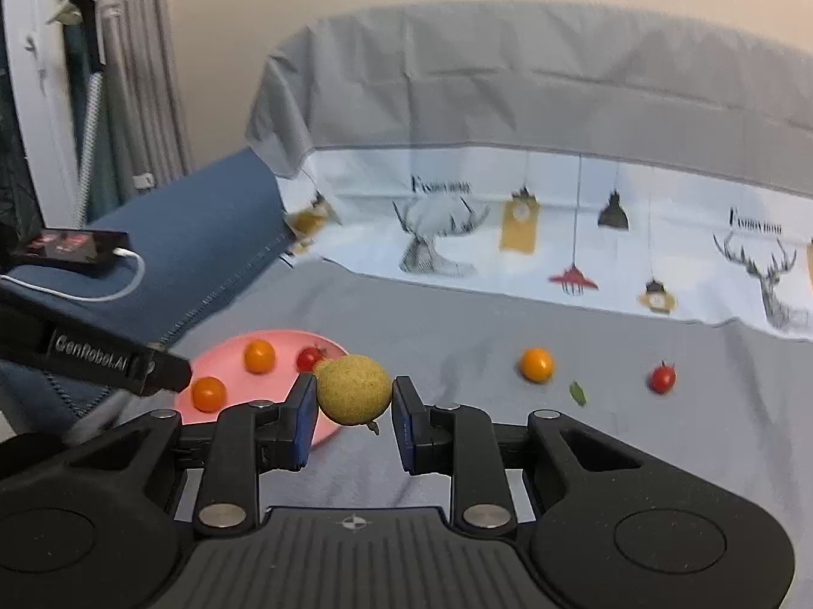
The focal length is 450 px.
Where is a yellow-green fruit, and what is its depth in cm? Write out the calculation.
Pixel: (354, 388)
Edge pixels: (351, 354), (354, 425)
Size in pixels = √((354 - 351)² + (425 - 354)²) = 71 px
True size ≈ 2.3 cm
Depth = focal length · true size / size in pixels = 450 · 2.3 / 71 = 14.6 cm
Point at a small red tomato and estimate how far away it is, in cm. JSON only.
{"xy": [661, 380], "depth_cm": 41.5}
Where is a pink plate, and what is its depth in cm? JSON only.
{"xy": [221, 361], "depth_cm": 51.8}
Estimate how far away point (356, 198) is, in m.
0.84
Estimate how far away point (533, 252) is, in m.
0.71
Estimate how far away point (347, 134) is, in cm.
79.7
